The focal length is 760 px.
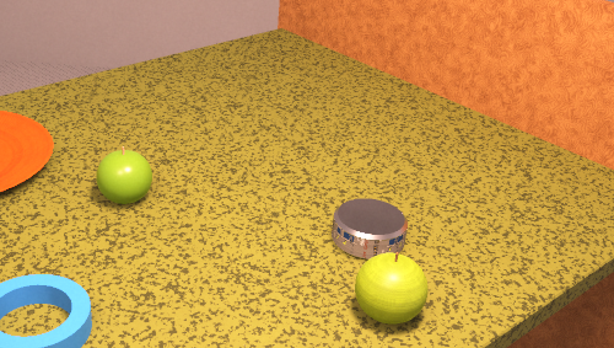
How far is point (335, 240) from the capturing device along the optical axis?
88.2 centimetres

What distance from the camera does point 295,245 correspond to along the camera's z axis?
883mm

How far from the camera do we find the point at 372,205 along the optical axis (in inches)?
35.68

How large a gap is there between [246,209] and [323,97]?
0.371 metres

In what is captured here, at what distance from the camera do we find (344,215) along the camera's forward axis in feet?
2.894

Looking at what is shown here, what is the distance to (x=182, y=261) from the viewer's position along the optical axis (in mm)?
836

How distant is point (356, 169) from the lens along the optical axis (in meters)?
1.054

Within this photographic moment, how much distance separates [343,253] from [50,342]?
346mm

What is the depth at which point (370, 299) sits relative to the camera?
2.457 feet

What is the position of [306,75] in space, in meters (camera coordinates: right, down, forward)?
(-0.001, -0.171, 1.331)

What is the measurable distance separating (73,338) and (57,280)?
0.083 m

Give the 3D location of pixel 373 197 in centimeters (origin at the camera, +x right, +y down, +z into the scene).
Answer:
(8.6, 3.0, 99.2)

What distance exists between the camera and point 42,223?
2.870ft

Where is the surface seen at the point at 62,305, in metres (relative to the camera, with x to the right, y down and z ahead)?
(-0.246, 0.132, 0.747)

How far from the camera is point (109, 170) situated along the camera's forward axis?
891 millimetres
